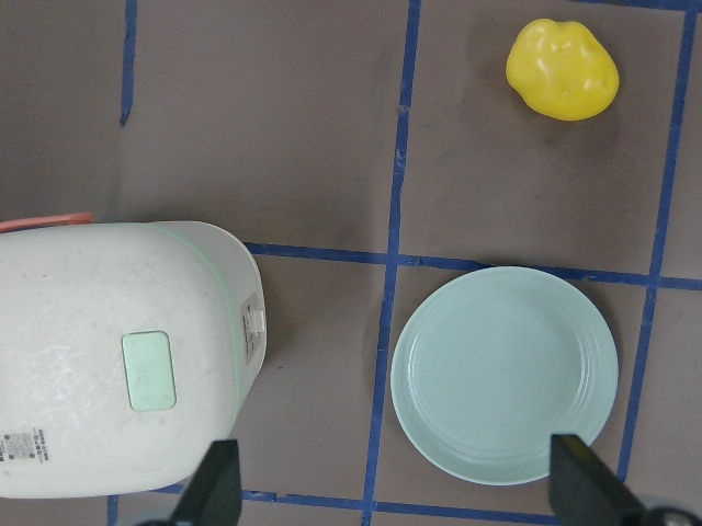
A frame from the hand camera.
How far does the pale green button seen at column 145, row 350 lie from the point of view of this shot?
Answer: That's 283 mm.
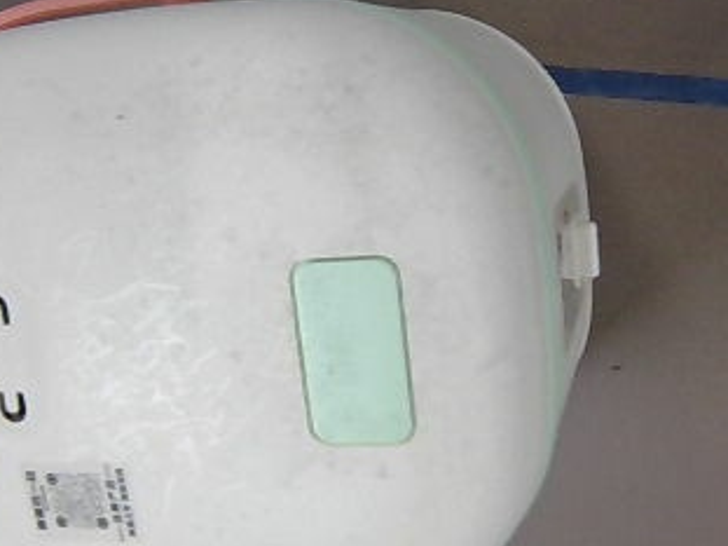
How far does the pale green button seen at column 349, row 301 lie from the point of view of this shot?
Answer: That's 248 mm.
